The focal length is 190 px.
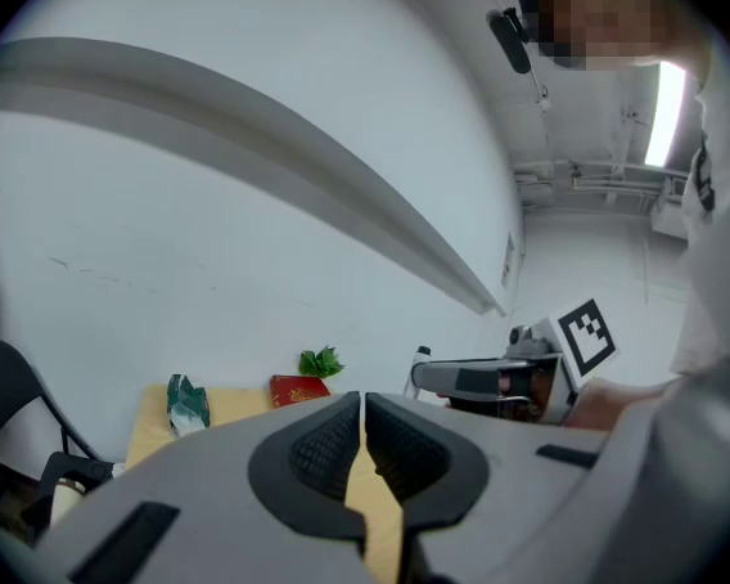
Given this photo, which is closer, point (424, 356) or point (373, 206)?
point (424, 356)

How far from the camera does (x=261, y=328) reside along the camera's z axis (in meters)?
0.548

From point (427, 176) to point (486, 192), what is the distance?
0.843 metres

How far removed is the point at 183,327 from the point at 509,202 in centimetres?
265.7

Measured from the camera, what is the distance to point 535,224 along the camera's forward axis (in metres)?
2.294

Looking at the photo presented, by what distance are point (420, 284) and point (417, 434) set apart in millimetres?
1036

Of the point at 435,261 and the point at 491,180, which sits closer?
the point at 435,261

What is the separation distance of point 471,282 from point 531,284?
1.627m

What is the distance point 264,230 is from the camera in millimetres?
510

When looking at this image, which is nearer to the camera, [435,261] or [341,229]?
[341,229]

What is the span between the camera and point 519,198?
214.1 centimetres

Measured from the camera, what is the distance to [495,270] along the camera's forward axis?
1.513 meters

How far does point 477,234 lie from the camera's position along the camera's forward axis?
1.118 m

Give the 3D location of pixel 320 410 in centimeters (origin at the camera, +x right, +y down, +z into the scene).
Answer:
(-2.0, 5.4, 7.9)

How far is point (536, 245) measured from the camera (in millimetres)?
2231

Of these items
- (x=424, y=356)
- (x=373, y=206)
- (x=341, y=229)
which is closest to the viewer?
(x=424, y=356)

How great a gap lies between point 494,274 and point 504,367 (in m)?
1.698

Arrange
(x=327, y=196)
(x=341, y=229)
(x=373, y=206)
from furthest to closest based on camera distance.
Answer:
(x=373, y=206)
(x=341, y=229)
(x=327, y=196)

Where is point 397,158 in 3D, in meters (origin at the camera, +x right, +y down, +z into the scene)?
(0.111, -0.449, 0.578)

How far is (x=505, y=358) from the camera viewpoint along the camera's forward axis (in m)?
0.187

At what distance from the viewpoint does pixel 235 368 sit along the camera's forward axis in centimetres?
50.7

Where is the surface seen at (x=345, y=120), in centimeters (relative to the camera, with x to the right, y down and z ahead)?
(-5.3, -47.1, 43.2)

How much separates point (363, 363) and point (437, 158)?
982 mm
